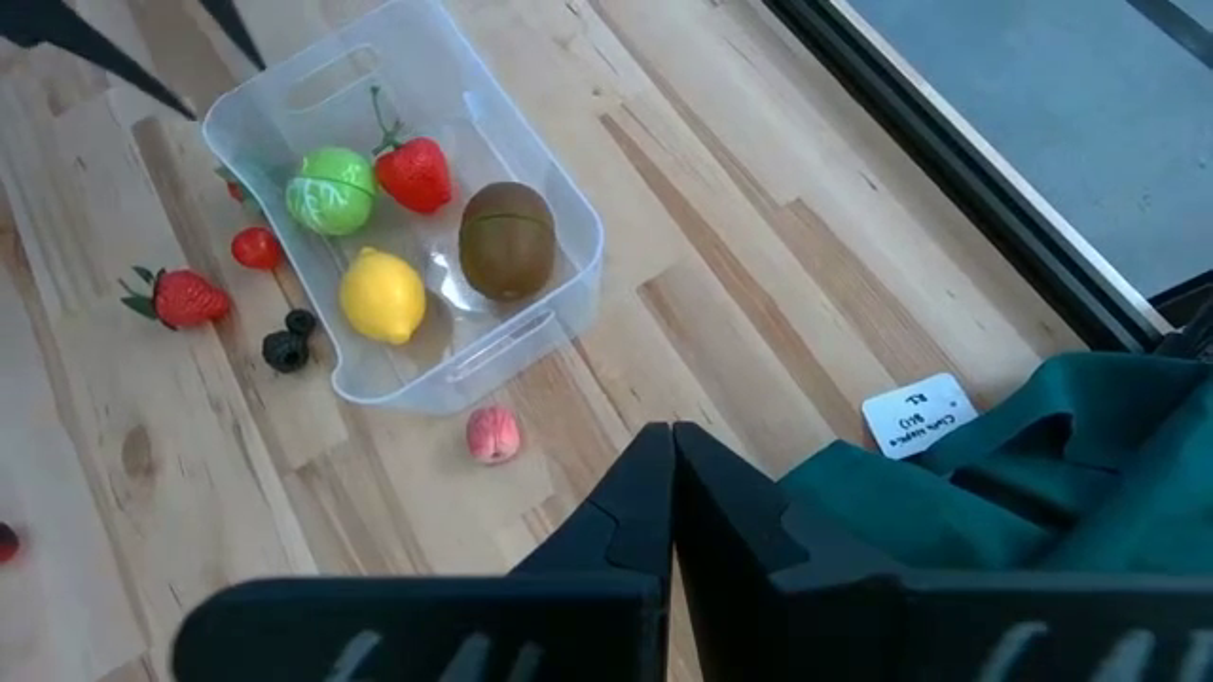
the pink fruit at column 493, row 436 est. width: 1.1in
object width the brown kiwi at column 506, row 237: 2.1in
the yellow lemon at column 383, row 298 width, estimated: 1.9in
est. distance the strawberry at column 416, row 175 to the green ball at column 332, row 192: 1.9in
